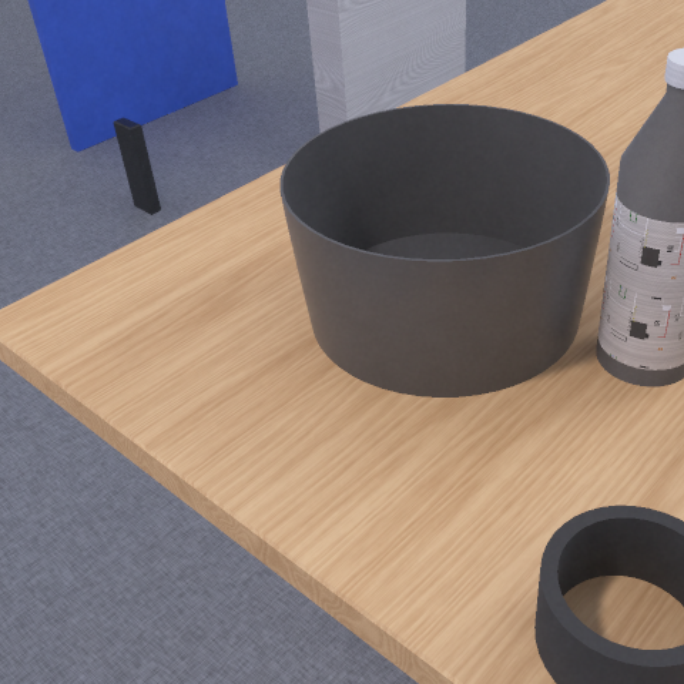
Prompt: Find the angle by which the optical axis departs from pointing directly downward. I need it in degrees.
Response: 52

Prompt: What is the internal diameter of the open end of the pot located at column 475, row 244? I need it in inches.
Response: 8.7

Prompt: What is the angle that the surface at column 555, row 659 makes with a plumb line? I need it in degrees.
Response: 0

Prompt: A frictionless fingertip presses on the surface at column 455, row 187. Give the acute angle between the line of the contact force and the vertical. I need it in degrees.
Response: 85

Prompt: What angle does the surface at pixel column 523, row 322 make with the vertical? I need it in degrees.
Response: 5

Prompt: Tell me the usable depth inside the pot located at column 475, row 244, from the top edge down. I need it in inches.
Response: 4.4

